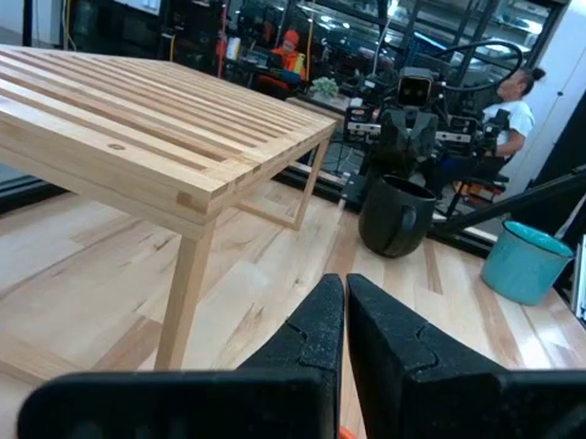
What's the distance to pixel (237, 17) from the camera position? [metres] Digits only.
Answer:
3.68
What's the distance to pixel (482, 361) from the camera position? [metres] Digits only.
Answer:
0.06
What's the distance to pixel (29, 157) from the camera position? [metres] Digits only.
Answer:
0.22
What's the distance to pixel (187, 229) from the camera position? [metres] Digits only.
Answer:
0.20
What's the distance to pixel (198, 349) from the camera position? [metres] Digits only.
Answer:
0.33
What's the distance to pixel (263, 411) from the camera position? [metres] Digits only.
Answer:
0.04
